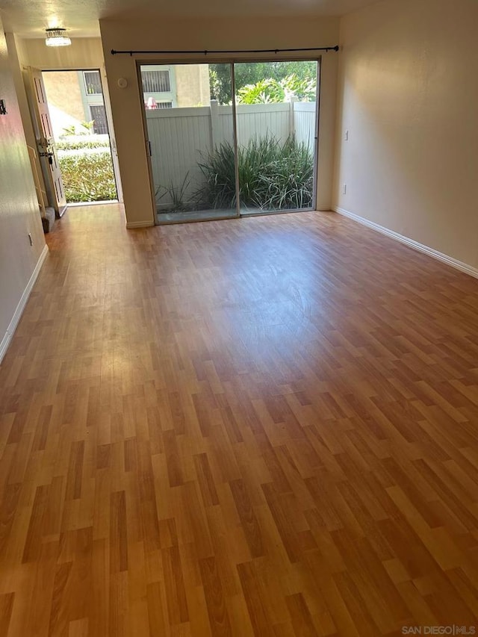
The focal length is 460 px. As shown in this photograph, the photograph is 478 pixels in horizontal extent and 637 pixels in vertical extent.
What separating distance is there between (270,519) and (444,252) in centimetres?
359

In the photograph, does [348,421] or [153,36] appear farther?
[153,36]

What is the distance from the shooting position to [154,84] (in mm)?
5691

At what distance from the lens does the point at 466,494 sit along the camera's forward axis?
1.80 meters

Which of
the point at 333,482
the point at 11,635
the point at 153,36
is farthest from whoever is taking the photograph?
the point at 153,36

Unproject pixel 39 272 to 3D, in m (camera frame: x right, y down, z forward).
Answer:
(-1.99, -0.45, 4.54)

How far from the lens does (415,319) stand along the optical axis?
3293mm

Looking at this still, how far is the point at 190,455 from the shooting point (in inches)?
81.6

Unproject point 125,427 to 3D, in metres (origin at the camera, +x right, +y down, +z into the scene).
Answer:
(-0.57, 0.55, 2.28)

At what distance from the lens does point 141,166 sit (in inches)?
235

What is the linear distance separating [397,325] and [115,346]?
196 centimetres

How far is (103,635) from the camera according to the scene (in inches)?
53.6

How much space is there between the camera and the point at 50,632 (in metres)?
1.38

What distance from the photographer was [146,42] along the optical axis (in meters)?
5.38

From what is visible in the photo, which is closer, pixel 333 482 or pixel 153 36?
pixel 333 482

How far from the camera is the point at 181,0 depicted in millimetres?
4328

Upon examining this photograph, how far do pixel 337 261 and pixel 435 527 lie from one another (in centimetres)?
321

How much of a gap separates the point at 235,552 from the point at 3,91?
4.13 meters

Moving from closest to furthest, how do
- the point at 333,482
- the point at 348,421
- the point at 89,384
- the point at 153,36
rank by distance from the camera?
the point at 333,482, the point at 348,421, the point at 89,384, the point at 153,36

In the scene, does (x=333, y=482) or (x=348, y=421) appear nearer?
(x=333, y=482)

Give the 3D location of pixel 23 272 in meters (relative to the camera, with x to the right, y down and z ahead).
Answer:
(-1.86, -0.39, 3.94)

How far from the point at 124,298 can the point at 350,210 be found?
369cm

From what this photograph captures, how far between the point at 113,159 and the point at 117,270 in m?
4.03
